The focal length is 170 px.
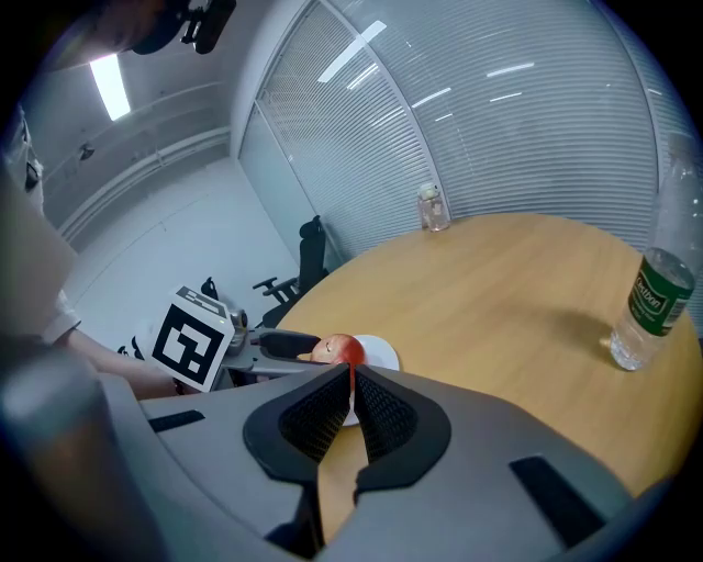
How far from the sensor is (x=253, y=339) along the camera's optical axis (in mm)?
182

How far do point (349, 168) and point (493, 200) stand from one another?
833 mm

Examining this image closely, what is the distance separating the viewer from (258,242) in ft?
6.909

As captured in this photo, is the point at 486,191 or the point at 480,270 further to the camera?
the point at 486,191

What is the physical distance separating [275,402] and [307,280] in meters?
1.374

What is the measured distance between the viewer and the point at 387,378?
3.17 inches

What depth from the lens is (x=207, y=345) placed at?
103 millimetres

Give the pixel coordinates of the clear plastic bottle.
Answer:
(656, 280)

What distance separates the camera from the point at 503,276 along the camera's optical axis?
9.84 inches

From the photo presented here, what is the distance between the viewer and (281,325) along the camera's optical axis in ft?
1.574

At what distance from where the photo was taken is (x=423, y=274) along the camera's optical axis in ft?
1.258

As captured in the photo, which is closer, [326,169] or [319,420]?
[319,420]

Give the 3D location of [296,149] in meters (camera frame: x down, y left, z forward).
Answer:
(-1.065, 0.461, 1.097)

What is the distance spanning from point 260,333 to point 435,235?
613 mm

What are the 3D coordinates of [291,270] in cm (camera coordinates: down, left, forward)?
(-16.2, 91.8, 239.3)

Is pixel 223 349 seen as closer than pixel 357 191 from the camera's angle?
Yes

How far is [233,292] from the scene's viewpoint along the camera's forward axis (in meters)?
1.988

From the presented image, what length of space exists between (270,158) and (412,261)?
1774 millimetres
